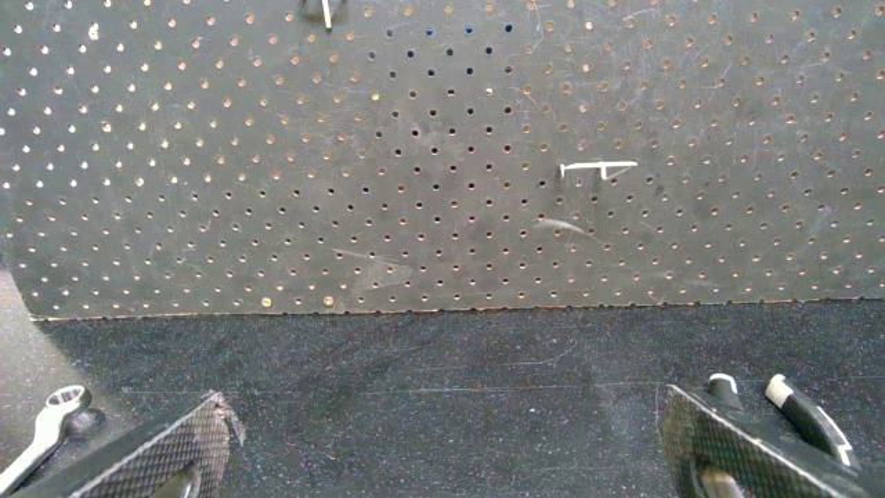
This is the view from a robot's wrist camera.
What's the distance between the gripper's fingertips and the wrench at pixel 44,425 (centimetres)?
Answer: 32.1 cm
